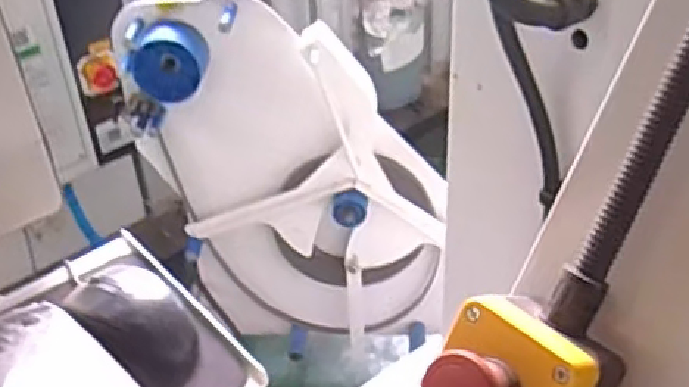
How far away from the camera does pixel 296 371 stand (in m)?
1.92

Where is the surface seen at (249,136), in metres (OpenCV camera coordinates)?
(-0.186, -0.112, 1.614)

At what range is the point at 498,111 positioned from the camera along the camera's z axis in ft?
2.78

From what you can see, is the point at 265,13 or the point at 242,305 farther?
the point at 242,305

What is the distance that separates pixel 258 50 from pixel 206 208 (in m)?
0.39

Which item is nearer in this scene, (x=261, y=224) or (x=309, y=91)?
(x=309, y=91)

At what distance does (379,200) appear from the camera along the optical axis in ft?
5.45

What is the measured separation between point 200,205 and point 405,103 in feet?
3.30

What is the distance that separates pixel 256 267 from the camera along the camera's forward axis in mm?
1810

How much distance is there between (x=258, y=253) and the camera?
1.79 m

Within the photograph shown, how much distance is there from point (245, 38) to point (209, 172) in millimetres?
317

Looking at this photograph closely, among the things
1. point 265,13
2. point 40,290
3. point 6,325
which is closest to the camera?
point 6,325

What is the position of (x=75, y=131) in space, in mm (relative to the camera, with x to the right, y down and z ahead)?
(-603, -139, 1829)

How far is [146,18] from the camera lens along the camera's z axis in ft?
4.98

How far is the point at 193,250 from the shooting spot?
1.73 m

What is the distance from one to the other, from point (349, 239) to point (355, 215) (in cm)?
10.3

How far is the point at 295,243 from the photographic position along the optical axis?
5.767ft

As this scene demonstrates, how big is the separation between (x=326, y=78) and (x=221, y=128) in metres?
0.24

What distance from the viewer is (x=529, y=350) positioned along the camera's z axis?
37.2cm

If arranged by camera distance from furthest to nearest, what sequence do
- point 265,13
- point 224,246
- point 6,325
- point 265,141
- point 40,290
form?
point 224,246
point 265,141
point 265,13
point 40,290
point 6,325

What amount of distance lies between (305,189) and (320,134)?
0.14m

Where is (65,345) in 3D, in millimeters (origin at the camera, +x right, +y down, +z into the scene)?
(-185, 100, 530)

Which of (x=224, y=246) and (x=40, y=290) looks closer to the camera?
(x=40, y=290)
